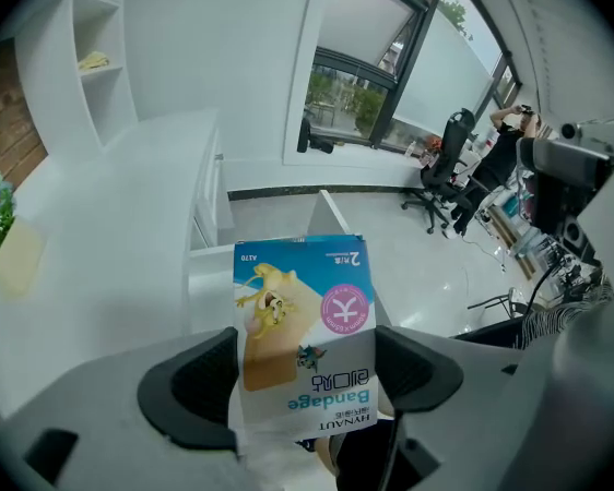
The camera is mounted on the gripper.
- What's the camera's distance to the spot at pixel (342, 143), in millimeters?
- 1376 mm
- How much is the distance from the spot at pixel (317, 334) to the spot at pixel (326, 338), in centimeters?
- 0.6 cm
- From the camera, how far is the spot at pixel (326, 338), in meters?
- 0.091 m
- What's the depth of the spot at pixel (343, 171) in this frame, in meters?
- 1.411 m
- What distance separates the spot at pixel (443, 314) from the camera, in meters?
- 1.028 m
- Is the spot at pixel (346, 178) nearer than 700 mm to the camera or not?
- no
